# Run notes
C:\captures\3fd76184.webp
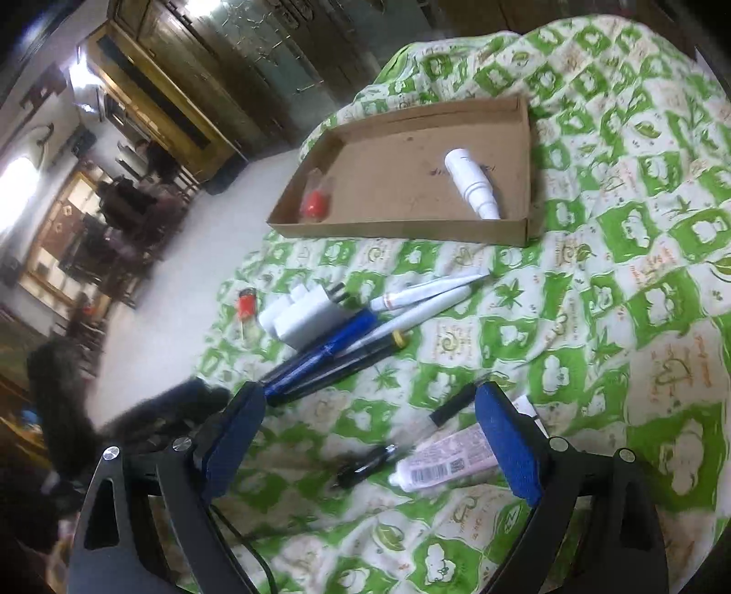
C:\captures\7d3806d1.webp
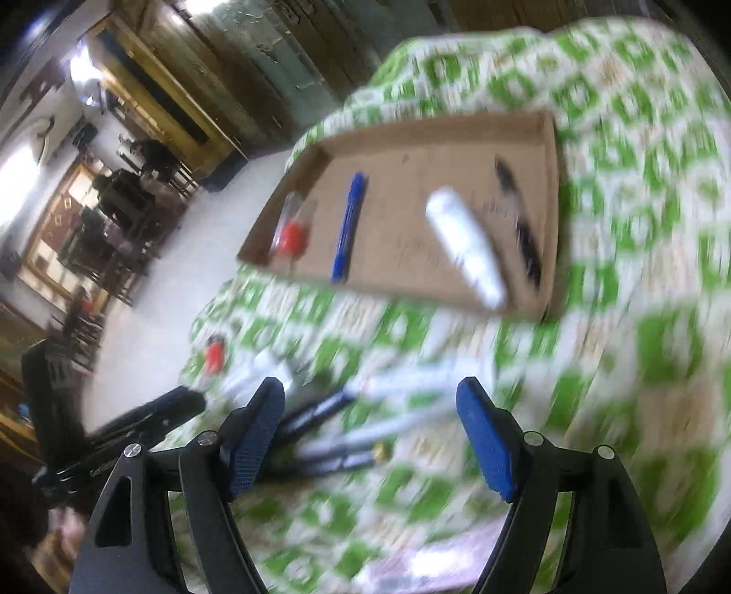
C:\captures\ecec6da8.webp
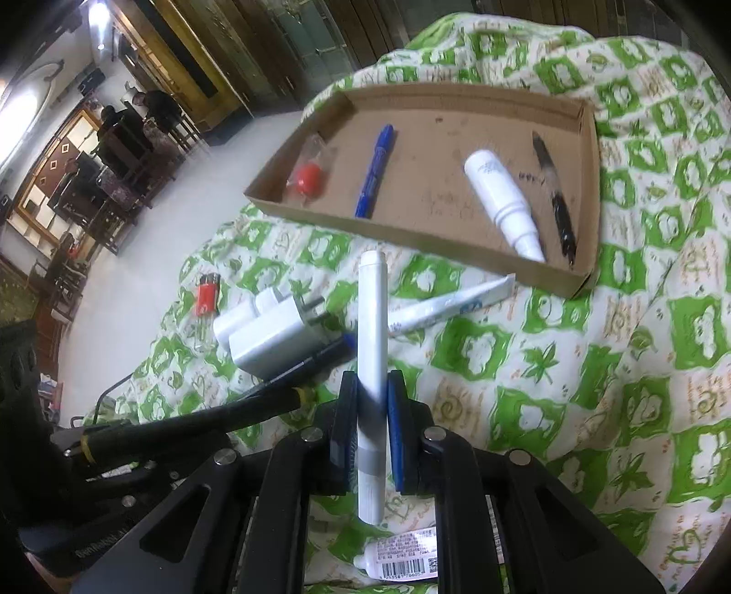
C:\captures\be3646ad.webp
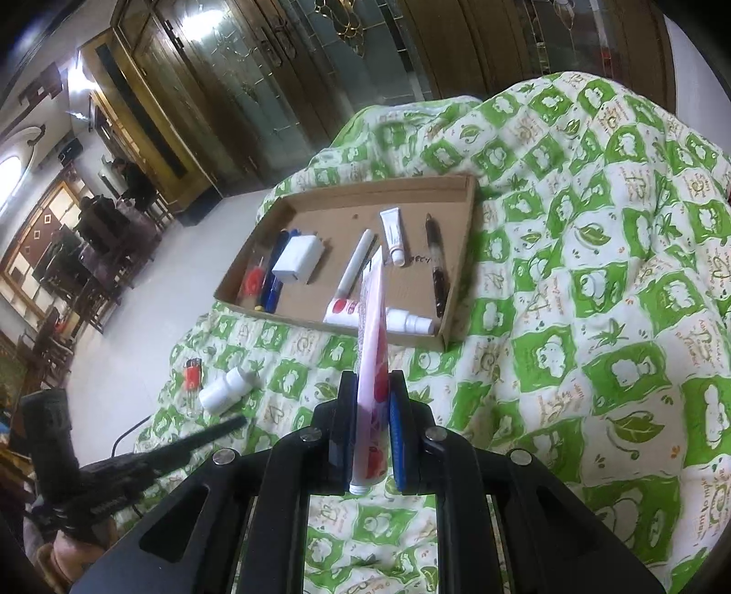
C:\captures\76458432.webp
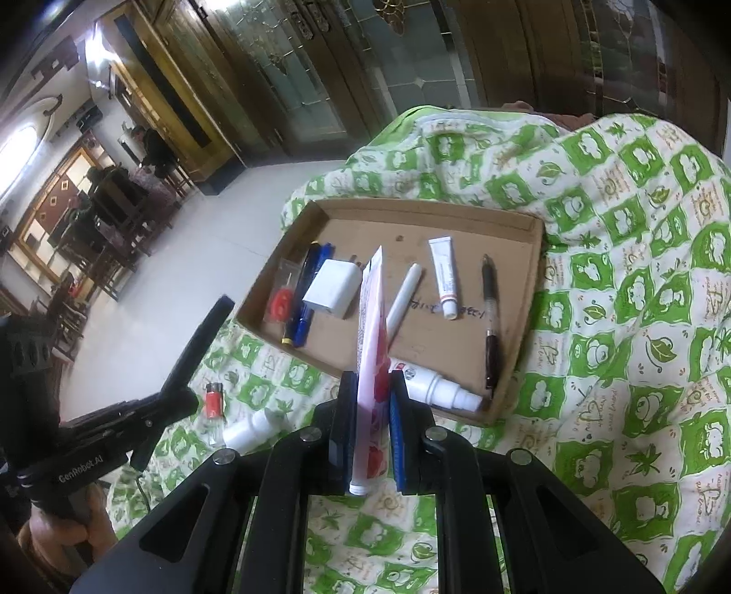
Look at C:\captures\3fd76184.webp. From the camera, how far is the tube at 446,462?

15 cm.

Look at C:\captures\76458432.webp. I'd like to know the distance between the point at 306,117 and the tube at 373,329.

176 cm.

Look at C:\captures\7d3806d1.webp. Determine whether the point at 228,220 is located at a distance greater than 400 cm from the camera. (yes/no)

No.

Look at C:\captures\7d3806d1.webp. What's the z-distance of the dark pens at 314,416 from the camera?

20 cm.

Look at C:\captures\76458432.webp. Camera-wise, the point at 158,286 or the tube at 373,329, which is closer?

The tube at 373,329.

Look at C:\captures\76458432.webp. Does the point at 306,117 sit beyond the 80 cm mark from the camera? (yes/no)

Yes.

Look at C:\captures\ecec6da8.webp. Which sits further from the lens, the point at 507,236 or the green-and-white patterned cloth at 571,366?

The point at 507,236.

